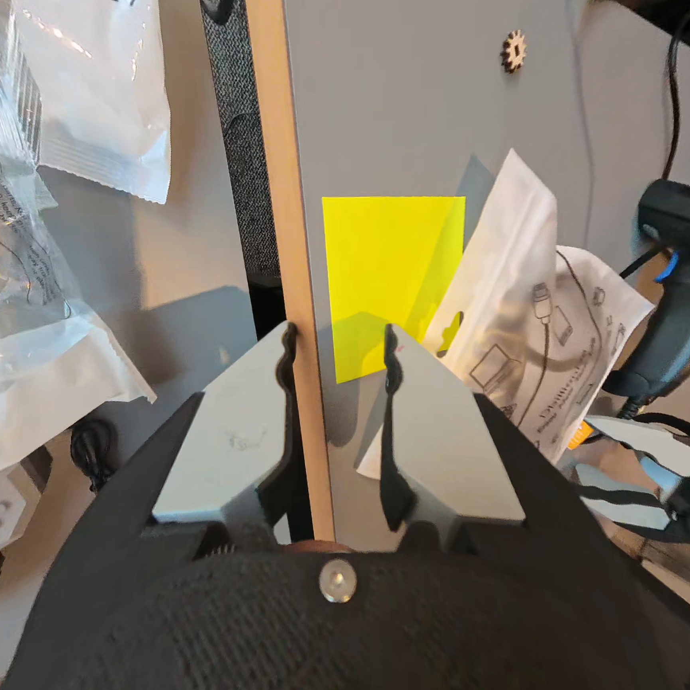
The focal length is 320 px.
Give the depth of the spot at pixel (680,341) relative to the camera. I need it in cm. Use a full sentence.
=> The spot at pixel (680,341) appears at a camera distance of 25.2 centimetres.
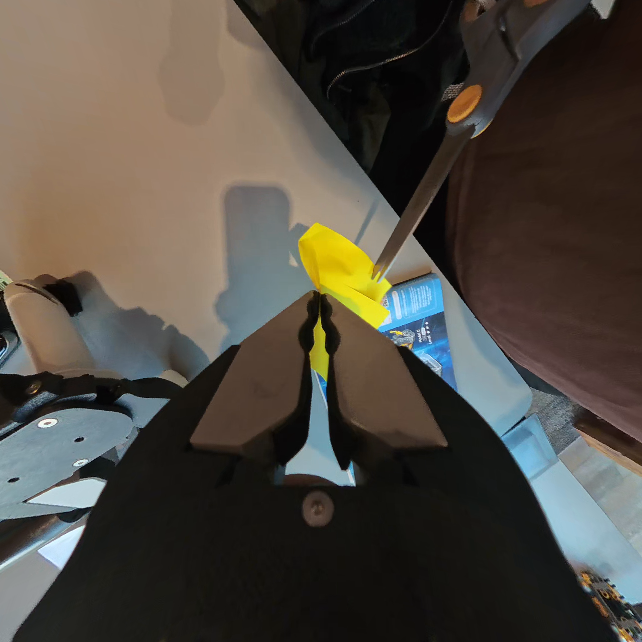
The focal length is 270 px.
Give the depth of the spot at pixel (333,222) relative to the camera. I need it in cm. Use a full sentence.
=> The spot at pixel (333,222) appears at a camera distance of 21.6 centimetres.
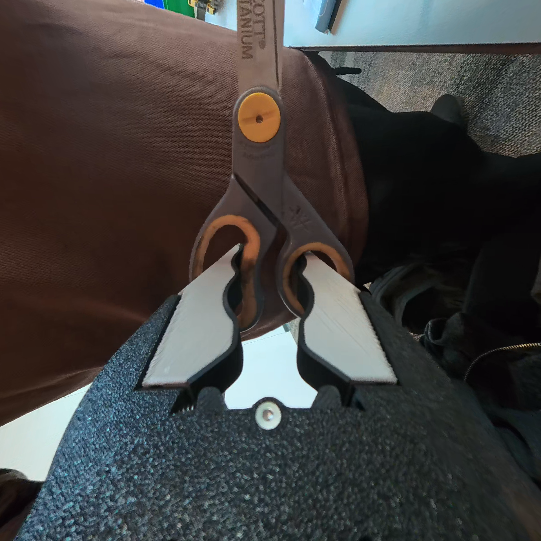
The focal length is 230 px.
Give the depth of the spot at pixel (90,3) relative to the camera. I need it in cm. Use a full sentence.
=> The spot at pixel (90,3) appears at a camera distance of 13.1 centimetres.
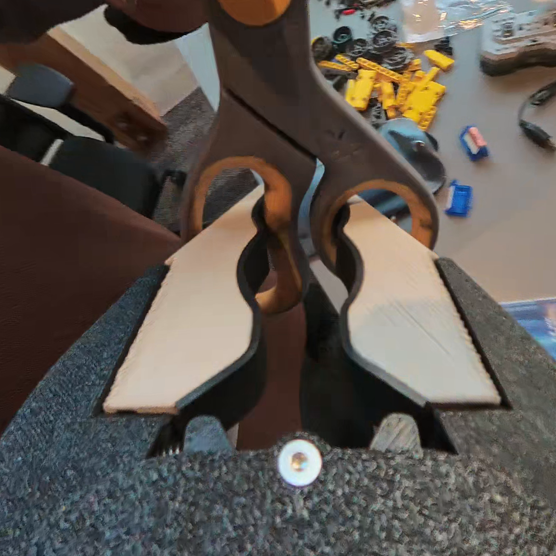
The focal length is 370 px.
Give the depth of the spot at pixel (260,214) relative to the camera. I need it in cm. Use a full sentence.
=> The spot at pixel (260,214) appears at a camera distance of 11.6 centimetres.
